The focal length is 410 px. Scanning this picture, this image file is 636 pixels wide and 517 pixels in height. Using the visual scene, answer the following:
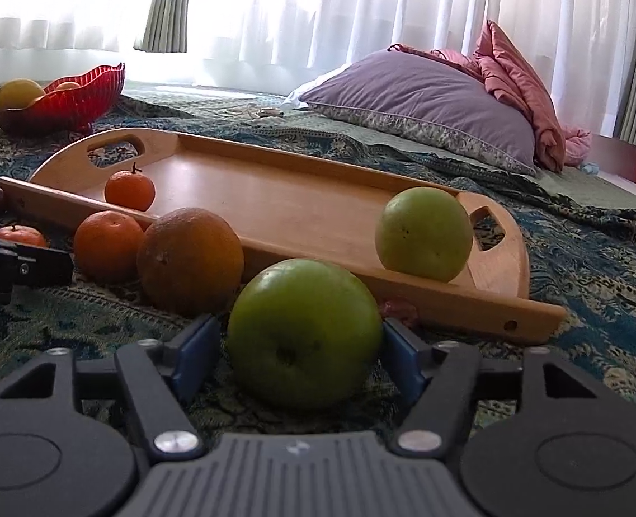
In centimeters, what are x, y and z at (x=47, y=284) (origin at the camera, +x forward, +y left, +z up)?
(16.4, 12.4, -1.5)

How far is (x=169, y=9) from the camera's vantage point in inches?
59.42

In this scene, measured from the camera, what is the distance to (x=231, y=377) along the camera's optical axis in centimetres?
13.8

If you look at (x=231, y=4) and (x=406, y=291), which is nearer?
(x=406, y=291)

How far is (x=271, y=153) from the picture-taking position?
1.440 feet

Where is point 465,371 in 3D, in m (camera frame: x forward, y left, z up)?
(0.083, -0.031, -0.024)

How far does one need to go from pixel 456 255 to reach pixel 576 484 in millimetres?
170

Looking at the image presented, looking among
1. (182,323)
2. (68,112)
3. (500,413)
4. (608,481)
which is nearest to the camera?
(608,481)

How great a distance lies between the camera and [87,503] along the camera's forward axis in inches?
1.64

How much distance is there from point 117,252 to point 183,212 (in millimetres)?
41

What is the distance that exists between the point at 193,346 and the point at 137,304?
89mm

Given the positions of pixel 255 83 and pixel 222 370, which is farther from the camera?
pixel 255 83

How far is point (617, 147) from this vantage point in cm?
145.9

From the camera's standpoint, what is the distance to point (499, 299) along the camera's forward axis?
20.1cm

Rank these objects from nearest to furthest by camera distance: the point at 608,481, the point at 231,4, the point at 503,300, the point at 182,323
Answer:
1. the point at 608,481
2. the point at 182,323
3. the point at 503,300
4. the point at 231,4

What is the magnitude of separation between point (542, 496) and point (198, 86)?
1986 millimetres

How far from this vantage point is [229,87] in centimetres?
178.4

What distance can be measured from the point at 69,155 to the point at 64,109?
22.3 cm

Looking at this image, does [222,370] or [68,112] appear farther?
[68,112]

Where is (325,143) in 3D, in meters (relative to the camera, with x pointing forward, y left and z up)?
(0.625, -0.013, 0.176)

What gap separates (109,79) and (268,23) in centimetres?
139.6

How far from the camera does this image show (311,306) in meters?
0.12

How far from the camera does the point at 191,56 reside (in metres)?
1.72
